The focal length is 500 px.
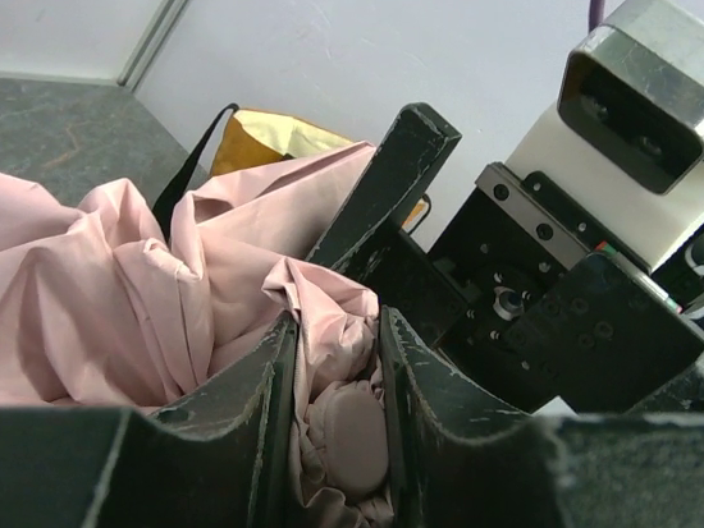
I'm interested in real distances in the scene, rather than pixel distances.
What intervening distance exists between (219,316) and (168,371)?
23mm

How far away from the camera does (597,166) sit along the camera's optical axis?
6.53 inches

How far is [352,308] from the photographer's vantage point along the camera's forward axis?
13.8 centimetres

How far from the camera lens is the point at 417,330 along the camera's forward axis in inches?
8.24

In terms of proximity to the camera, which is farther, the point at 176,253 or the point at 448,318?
the point at 448,318

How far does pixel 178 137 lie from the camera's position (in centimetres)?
93.3

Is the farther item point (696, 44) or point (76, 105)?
point (76, 105)

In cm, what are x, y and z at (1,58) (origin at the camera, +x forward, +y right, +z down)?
(68.6, -49.2, -29.0)

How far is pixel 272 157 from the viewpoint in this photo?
0.50 meters

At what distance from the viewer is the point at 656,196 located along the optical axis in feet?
0.51

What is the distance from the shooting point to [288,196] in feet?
0.62

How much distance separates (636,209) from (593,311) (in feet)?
0.12

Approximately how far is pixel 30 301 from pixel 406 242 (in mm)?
134

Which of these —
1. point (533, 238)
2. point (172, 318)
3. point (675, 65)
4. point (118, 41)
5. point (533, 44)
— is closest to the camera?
point (675, 65)

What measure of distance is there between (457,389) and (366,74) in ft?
2.55

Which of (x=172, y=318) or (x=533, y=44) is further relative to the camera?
(x=533, y=44)

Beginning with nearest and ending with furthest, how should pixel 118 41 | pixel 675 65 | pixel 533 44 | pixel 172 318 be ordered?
pixel 675 65
pixel 172 318
pixel 533 44
pixel 118 41

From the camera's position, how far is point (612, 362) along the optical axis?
161 mm

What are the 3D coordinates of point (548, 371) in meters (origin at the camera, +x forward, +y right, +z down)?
(0.176, 0.069, 0.038)

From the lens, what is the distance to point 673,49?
12.2cm

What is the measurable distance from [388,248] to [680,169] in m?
0.10

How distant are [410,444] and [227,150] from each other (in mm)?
503

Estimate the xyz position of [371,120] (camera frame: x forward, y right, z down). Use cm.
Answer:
(80.8, 3.2, -23.2)
